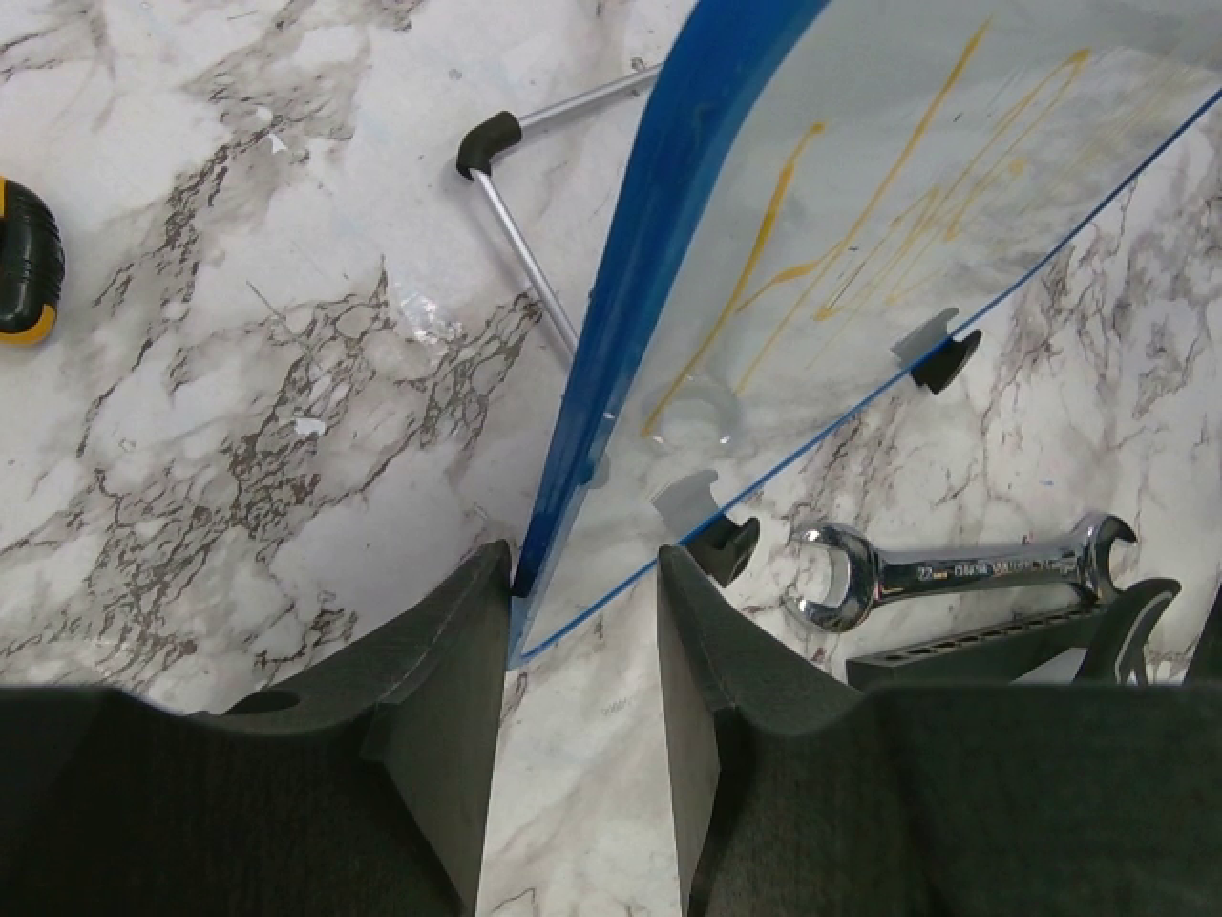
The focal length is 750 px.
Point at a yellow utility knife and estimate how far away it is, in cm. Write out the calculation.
Position in the image: (31, 253)
Edges: (32, 193), (32, 342)
Size in the image = 342 - 193 = 149 px
Physical size ≈ 3.7 cm
Depth = focal length · physical size / size in the image = 750 · 3.7 / 149 = 18.6 cm
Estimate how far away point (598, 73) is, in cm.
27.7
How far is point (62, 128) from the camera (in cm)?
19.9
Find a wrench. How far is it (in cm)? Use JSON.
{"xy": [875, 577], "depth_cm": 29.7}
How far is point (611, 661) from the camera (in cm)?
25.3
